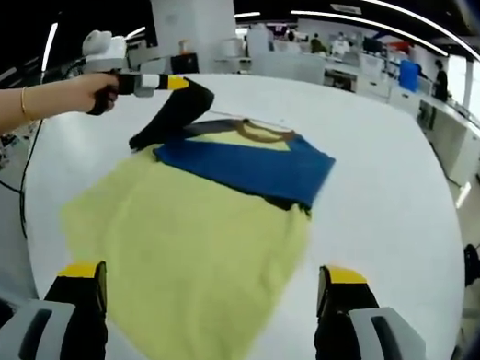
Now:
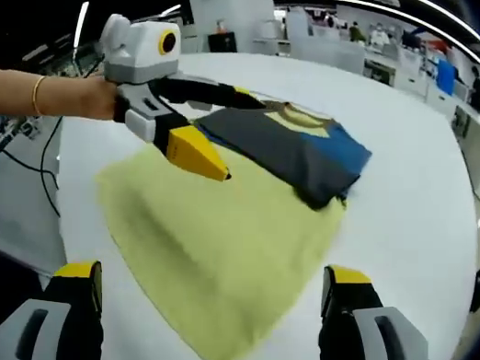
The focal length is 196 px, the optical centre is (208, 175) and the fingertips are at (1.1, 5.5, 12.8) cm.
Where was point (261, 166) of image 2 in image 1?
[223, 184]
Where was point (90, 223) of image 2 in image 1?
[58, 254]
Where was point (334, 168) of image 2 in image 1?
[297, 179]
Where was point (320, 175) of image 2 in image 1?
[284, 186]
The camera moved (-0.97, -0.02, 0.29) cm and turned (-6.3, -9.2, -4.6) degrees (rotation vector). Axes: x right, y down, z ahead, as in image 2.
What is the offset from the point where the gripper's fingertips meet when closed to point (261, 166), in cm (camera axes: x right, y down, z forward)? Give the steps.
Match in image 1: (223, 184)
Lens distortion: small
Without the rotation = (223, 184) rotated by (6.3, 9.2, 4.6) degrees = (255, 165)
Disparity in x = 255 − 261 = -6 px, too small to triangulate
Depth by eye ≈ 28.6 cm
Right of the camera ≈ 8.0 cm
Down from the camera ≈ -1.4 cm
Offset = (right, down, depth) − fingertips = (8.0, -1.4, 28.6) − (1.1, 5.5, 12.8) = (6.9, -6.9, 15.8) cm
Would closing now pinch that exact spot? no
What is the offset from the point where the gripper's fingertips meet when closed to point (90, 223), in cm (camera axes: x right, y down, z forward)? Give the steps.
Match in image 1: (58, 254)
Lens distortion: too large to triangulate
Depth by eye ≈ 25.5 cm
Right of the camera ≈ -18.1 cm
Down from the camera ≈ 7.3 cm
Offset = (right, down, depth) − fingertips = (-18.1, 7.3, 25.5) − (1.1, 5.5, 12.8) = (-19.2, 1.8, 12.7) cm
Would closing now pinch that exact spot? no
